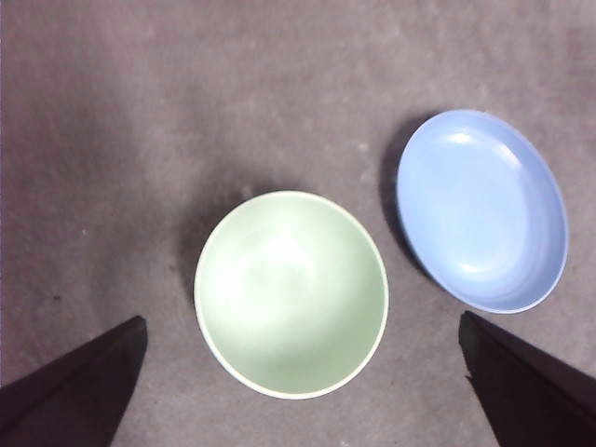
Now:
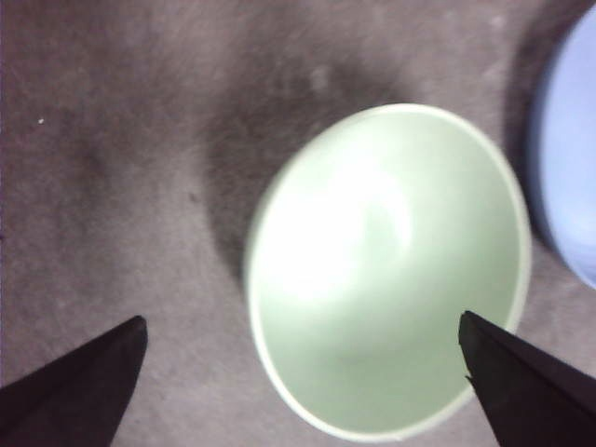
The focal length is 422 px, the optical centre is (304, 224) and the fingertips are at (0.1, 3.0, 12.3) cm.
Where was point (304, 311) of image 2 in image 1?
[246, 329]
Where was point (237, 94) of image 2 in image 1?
[196, 206]
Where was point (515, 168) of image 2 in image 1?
[396, 232]
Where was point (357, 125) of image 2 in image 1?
[257, 205]
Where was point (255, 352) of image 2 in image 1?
[216, 362]
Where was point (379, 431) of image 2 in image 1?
[309, 391]
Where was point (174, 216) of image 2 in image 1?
[160, 279]
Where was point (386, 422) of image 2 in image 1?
[314, 386]
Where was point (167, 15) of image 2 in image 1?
[153, 169]
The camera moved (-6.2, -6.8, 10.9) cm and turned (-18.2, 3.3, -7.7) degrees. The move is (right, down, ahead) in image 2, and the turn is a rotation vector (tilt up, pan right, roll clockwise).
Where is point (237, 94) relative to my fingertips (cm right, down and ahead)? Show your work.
In image 1: (196, 206)
Lens distortion: small
Corrected for the turn = (196, 206) rotated by (18.2, -3.3, 7.7) degrees = (174, 46)
Disparity in x = 174 - 237 = -63 px
Pixels from centre = 174 - 304 = -130 px
Depth = (focal length × move right - pixels from centre × move ahead) / disparity = (422 × (-6.2) - (-130) × 10.9) / (-63) = (-2616.4 - (-1417)) / (-63) = -1199.4 / (-63) = 19.0 cm
Right of the camera = (x - centre x) × depth / focal length = (237 - 304) × 19.0 / 422 = -3.0 cm
Down from the camera = (y - centre y) × depth / focal length = (94 - 224) × 19.0 / 422 = -5.9 cm
From the fingertips = (right, down, depth) - fingertips = (-3.0, -5.9, 19.0) - (0.1, 3.0, 12.3) = (-3.1, -8.9, 6.7) cm
Would closing now pinch that exact spot? no
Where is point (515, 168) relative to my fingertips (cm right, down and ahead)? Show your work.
In image 1: (396, 232)
Lens distortion: small
Corrected for the turn = (396, 232) rotated by (18.2, -3.3, 7.7) degrees = (381, 106)
Disparity in x = 381 - 515 = -134 px
Pixels from centre = 381 - 304 = 77 px
Depth = (focal length × move right - pixels from centre × move ahead) / disparity = (422 × (-6.2) - 77 × 10.9) / (-134) = (-2616.4 - 839.3) / (-134) = -3455.7 / (-134) = 25.8 cm
Right of the camera = (x - centre x) × depth / focal length = (515 - 304) × 25.8 / 422 = 12.9 cm
Down from the camera = (y - centre y) × depth / focal length = (168 - 224) × 25.8 / 422 = -3.4 cm
From the fingertips = (right, down, depth) - fingertips = (12.9, -3.4, 25.8) - (0.1, 3.0, 12.3) = (12.8, -6.4, 13.5) cm
Would closing now pinch that exact spot? no
